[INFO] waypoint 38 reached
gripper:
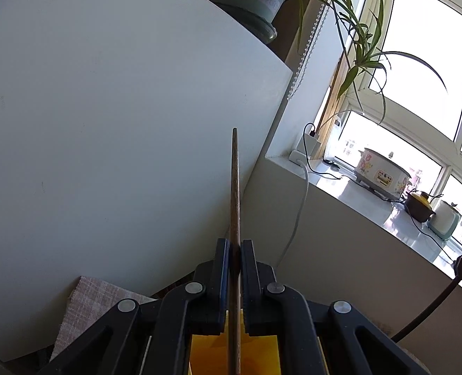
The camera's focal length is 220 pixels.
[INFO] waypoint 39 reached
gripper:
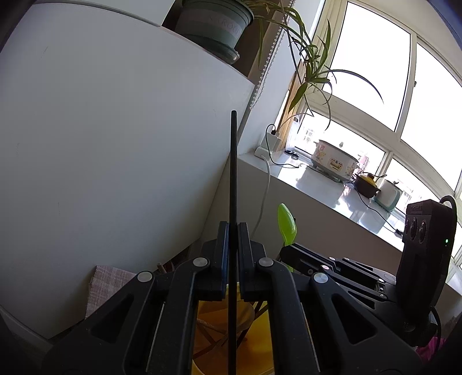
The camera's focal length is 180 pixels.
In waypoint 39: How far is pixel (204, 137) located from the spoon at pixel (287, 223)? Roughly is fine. approx 238 millimetres
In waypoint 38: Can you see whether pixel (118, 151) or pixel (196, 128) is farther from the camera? The more distant is pixel (196, 128).
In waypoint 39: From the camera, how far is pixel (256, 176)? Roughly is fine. 464 millimetres from the camera.
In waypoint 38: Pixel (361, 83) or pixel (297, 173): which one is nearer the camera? pixel (297, 173)
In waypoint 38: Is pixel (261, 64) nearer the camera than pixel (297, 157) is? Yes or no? Yes.
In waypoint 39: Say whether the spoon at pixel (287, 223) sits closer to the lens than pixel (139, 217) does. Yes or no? Yes.
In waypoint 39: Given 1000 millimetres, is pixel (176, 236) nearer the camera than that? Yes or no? Yes.
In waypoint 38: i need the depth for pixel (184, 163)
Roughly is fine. Roughly 288 millimetres from the viewpoint.
